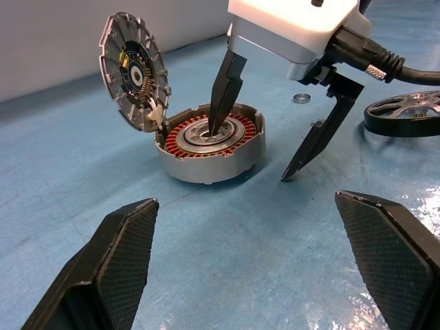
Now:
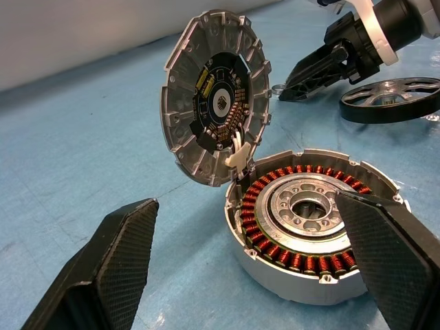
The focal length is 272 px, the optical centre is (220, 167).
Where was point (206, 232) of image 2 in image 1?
[216, 241]
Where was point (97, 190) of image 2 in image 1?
[112, 192]
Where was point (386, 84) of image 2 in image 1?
[417, 96]
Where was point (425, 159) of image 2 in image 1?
out of view
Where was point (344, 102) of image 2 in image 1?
[369, 114]
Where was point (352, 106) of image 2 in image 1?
[378, 117]
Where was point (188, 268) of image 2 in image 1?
[194, 277]
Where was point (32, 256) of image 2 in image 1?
[44, 252]
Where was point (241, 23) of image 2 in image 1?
moved
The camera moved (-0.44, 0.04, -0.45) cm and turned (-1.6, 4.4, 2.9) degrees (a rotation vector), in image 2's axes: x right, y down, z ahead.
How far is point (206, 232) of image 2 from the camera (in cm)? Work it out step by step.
Same point in image 1: (216, 241)
Lens distortion: small
With the camera's turn undone = (216, 241) rotated by (1.6, -4.4, -2.9) degrees = (199, 234)
Parallax in x = 199 − 206 = -7 px, too small to triangulate
Depth by eye ≈ 17.5 cm
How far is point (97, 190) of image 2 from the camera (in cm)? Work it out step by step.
Same point in image 1: (112, 192)
Lens distortion: small
With the camera's turn undone = (112, 192) rotated by (1.6, -4.4, -2.9) degrees = (89, 191)
Parallax in x = 89 − 97 = -8 px, too small to triangulate
Depth by eye ≈ 22.0 cm
